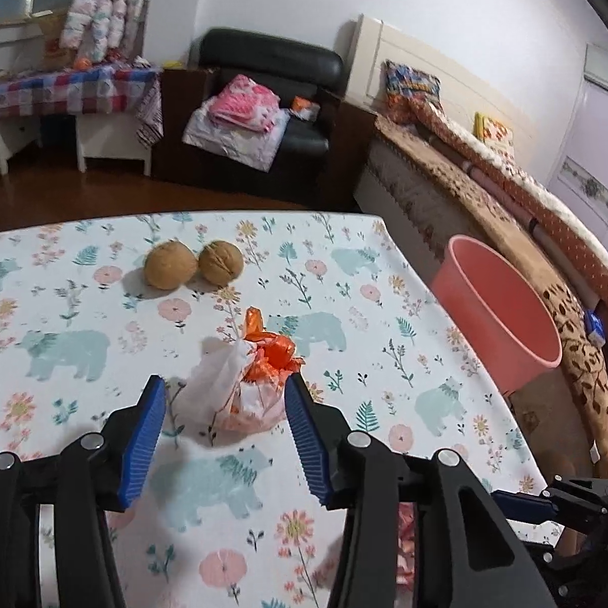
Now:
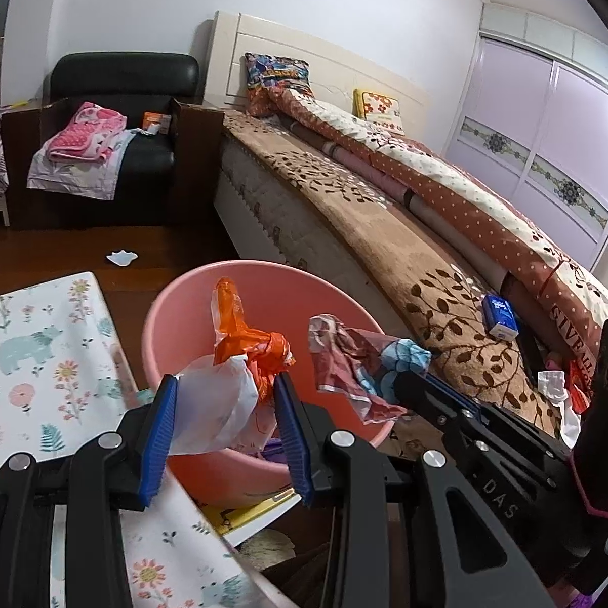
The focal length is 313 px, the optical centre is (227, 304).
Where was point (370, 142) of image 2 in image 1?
[505, 169]
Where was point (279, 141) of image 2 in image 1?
[426, 151]
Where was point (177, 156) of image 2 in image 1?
[330, 144]
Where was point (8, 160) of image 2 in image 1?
[165, 112]
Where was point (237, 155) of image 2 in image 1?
[388, 155]
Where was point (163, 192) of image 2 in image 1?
[312, 174]
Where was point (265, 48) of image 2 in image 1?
[403, 58]
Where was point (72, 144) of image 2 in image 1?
[238, 110]
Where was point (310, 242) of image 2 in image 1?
hidden
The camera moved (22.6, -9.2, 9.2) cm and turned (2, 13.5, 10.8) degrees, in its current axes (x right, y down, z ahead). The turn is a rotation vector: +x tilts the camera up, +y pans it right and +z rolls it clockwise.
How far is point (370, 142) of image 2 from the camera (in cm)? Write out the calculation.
Match in image 1: (505, 169)
Lens distortion: too large to triangulate
Estimated depth ~ 76.9 cm
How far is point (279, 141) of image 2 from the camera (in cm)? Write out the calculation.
Match in image 1: (426, 151)
Lens distortion: too large to triangulate
Estimated depth ~ 97.4 cm
